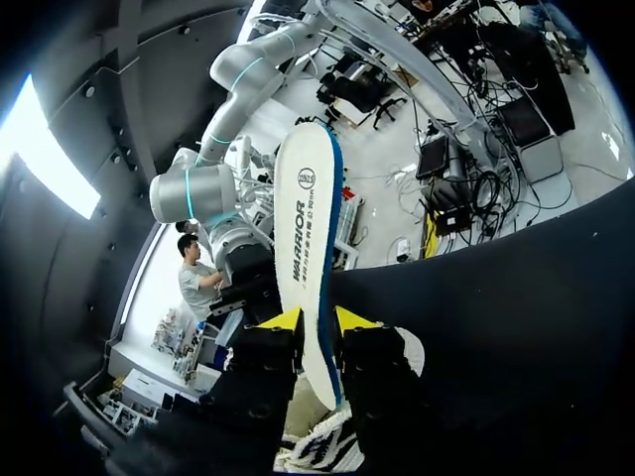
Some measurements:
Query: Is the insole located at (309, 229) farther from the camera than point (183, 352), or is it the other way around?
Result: Point (183, 352).
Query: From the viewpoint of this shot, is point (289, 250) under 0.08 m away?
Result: Nope.
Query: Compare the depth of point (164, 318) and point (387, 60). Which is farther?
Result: Point (164, 318).
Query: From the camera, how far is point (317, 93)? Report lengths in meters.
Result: 5.22 m.
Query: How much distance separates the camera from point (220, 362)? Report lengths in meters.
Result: 3.21 m.
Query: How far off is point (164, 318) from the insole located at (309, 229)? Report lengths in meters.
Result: 4.90 m.
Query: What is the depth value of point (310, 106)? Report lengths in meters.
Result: 5.24 m.
